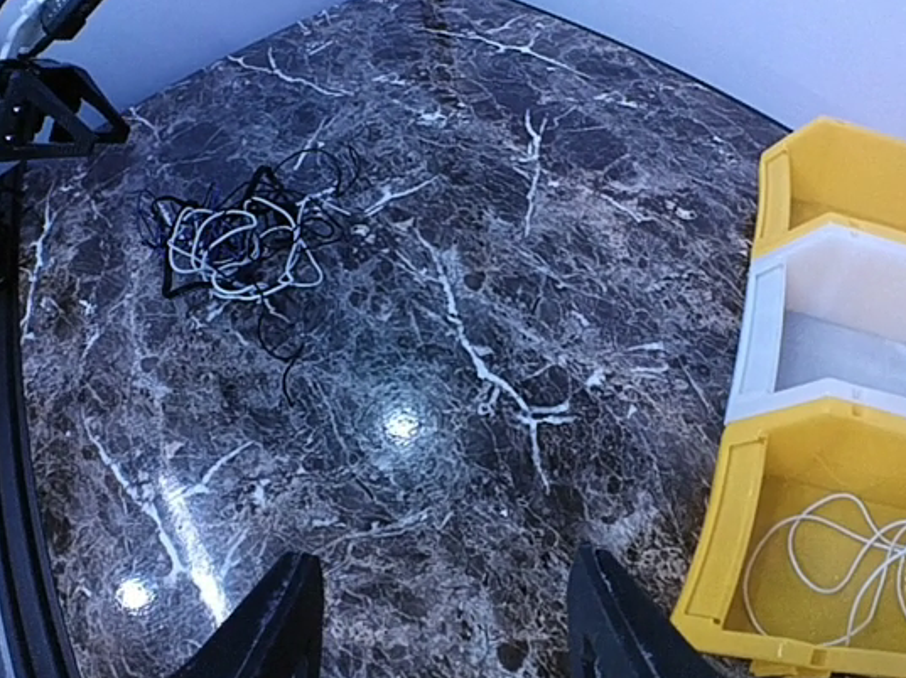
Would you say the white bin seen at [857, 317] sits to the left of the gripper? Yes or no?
No.
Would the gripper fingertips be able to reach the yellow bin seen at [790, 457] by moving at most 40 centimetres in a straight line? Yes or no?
Yes.
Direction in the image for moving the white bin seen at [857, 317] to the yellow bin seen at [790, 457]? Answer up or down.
down
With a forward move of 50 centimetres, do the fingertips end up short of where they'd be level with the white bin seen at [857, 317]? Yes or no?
No.
